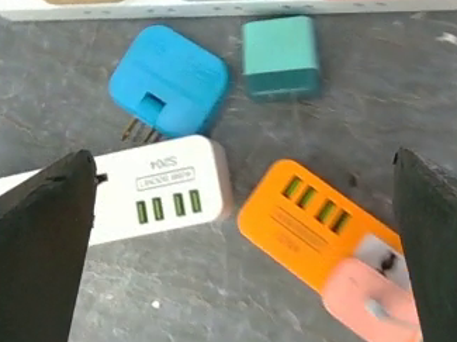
1. If something were placed exactly halfway between the teal charger at 283,76 and the blue plug at 170,78, would it appear to the right of the teal charger at 283,76?
no
2. Seen from the camera, does reaching the blue plug at 170,78 from its right put the hand between the teal charger at 283,76 and the blue plug at 170,78?
yes
